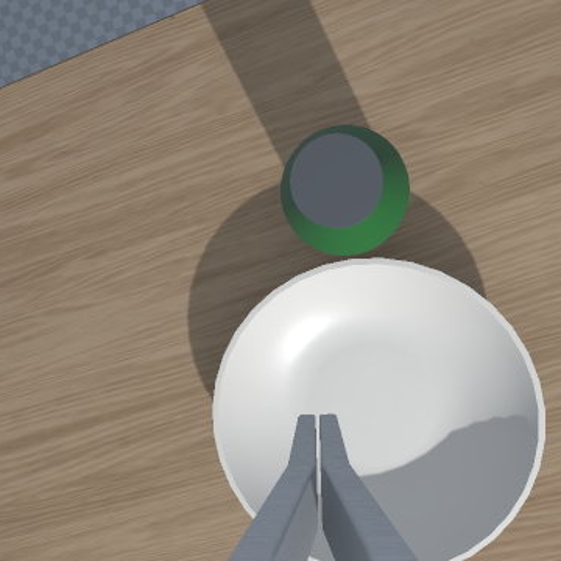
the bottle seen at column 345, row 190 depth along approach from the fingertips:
0.026 m
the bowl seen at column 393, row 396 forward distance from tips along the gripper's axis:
0.121 m
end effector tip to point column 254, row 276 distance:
0.150 m
